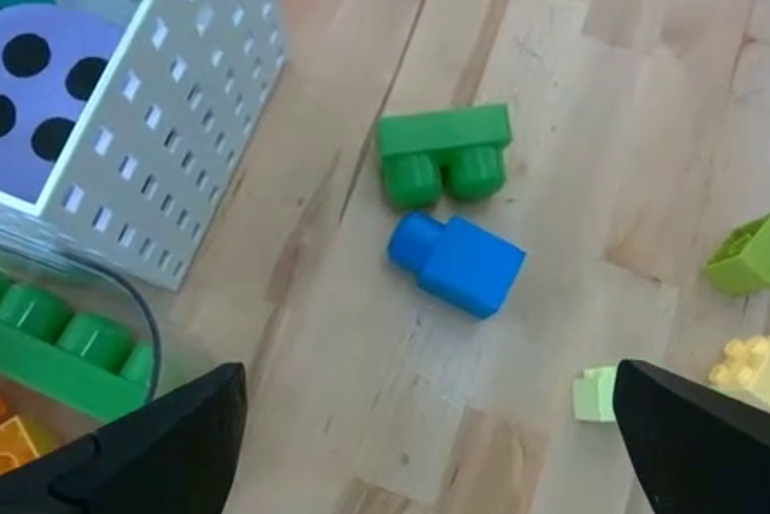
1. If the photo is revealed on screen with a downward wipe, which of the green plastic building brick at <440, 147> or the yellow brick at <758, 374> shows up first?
the green plastic building brick
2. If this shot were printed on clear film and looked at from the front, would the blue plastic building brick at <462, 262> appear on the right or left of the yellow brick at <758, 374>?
left
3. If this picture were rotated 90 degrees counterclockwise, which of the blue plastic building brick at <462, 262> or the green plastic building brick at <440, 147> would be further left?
the green plastic building brick
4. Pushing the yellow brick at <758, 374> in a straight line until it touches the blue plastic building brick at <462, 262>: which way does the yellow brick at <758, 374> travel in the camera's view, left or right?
left
